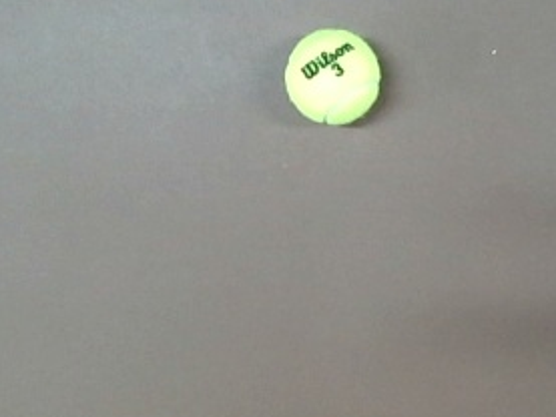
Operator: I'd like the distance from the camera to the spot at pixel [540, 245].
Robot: 600 millimetres
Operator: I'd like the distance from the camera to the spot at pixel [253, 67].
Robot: 619 millimetres
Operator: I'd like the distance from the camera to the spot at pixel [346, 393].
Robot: 641 millimetres
